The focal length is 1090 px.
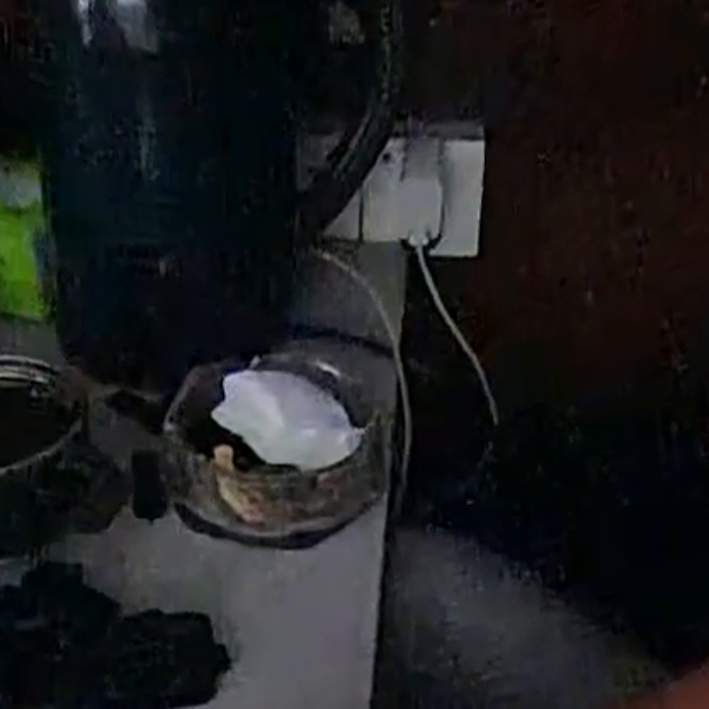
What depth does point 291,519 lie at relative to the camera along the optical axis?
0.54 metres

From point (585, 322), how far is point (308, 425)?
37.1 cm

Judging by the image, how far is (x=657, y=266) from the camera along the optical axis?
86.0 centimetres

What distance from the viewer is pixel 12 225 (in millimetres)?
686

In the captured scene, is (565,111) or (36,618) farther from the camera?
(565,111)

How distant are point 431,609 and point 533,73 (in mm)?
368

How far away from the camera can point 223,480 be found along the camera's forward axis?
1.721 feet

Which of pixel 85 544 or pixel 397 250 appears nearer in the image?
pixel 85 544

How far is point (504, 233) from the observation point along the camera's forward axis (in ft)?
2.65

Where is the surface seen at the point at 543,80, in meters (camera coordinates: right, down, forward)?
(0.120, -0.174, 0.724)

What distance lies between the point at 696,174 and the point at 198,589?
0.50m

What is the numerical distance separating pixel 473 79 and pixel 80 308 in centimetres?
29.9

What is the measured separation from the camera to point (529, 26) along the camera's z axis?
0.68 m

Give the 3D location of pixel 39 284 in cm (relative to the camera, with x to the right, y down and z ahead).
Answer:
(-20.9, -4.6, 72.0)

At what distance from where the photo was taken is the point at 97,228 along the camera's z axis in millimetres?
707

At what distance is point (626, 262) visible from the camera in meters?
0.84

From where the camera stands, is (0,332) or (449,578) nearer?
(449,578)

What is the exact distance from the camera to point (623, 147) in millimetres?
794

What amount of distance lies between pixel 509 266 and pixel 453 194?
90 millimetres

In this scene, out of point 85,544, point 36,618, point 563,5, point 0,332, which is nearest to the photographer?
point 36,618

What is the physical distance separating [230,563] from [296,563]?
0.03 metres

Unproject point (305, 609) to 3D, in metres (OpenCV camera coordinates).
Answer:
(-0.023, 0.120, 0.507)

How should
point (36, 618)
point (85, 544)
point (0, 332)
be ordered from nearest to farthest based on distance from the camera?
point (36, 618)
point (85, 544)
point (0, 332)
